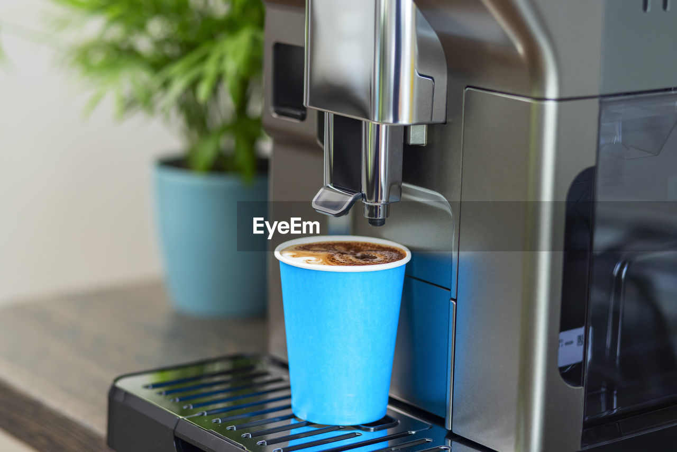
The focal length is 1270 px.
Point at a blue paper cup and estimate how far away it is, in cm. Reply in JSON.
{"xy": [340, 333], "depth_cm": 74.3}
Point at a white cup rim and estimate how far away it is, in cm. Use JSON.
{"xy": [342, 266], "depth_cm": 73.1}
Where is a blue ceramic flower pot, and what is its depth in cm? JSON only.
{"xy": [208, 242], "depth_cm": 109.6}
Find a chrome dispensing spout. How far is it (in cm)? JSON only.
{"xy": [372, 173], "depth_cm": 73.8}
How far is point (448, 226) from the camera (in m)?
0.754
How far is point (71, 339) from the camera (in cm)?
104.3
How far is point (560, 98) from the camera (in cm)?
68.6
